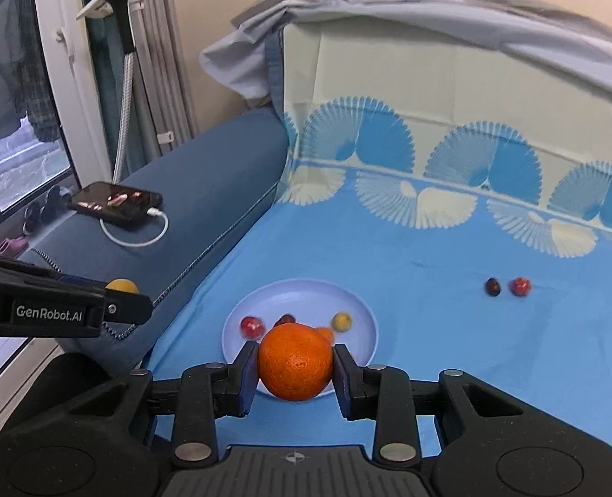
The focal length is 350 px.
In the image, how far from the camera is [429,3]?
1.898 feet

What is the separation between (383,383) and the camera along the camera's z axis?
3.51 inches

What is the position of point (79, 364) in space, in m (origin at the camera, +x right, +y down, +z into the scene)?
(-0.305, 0.152, 0.376)

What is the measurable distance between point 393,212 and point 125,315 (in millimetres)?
605

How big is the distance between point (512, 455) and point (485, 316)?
0.48 metres

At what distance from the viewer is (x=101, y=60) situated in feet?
2.68

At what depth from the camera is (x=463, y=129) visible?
2.202 ft

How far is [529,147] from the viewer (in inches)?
24.63

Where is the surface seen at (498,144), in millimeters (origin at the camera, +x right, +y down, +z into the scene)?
(421, -232, 653)

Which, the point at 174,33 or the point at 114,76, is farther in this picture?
the point at 174,33

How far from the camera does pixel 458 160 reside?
0.70 metres

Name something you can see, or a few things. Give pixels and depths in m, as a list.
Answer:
- plate [299, 295]: 0.510 m

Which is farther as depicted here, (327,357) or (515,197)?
(515,197)

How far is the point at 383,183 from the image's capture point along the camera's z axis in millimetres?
768

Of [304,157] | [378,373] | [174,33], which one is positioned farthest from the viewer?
[174,33]

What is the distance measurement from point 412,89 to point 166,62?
31.10 inches

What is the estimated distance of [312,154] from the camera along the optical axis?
800 millimetres

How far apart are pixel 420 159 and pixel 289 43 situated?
414mm
